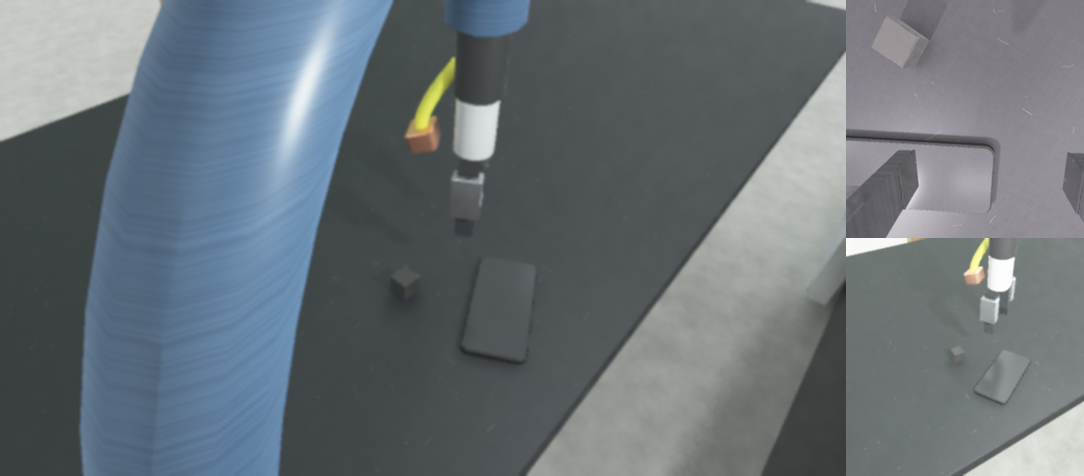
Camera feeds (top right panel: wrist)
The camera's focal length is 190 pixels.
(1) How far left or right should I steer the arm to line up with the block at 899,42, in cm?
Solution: Best guess: 6.2 cm left.
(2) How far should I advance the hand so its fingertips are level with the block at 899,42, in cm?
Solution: Close to 5.4 cm.
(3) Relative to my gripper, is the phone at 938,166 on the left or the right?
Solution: That's left.
